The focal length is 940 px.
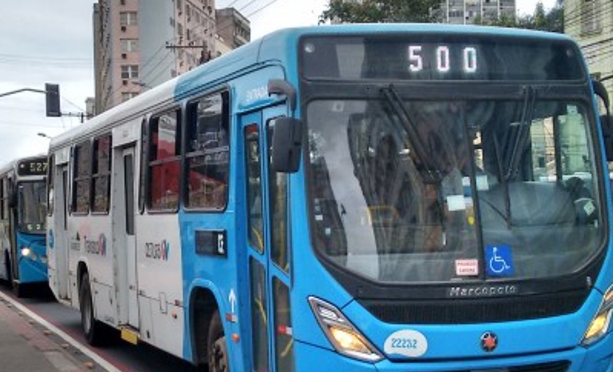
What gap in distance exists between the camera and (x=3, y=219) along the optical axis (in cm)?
2345

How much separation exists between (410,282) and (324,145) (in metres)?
1.12

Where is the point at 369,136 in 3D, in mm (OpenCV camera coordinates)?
(436, -345, 6483)

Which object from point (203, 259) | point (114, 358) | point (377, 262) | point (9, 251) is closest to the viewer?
point (377, 262)

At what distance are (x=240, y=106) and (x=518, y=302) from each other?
9.07 ft

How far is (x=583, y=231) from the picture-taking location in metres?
6.71

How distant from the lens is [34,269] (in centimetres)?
2129

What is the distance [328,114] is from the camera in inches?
256

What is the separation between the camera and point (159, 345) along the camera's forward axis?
991cm

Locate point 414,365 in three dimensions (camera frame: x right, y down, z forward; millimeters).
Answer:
(700, 1165, 6050)

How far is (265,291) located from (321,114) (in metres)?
1.47

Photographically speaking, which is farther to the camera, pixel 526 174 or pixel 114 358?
pixel 114 358

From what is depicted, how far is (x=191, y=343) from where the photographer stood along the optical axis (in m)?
8.77

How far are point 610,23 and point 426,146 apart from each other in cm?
3567

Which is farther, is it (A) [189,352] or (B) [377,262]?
(A) [189,352]

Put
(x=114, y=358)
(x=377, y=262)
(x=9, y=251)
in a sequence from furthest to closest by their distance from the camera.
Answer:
1. (x=9, y=251)
2. (x=114, y=358)
3. (x=377, y=262)

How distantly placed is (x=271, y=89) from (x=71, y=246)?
334 inches

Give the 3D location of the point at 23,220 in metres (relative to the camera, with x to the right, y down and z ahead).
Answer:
(-6.37, 0.78, 21.35)

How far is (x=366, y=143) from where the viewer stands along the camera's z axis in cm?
648

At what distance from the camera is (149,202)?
33.2ft

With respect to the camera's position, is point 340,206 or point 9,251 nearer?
point 340,206

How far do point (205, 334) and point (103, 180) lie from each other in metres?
4.08

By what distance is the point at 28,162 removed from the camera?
2134 centimetres
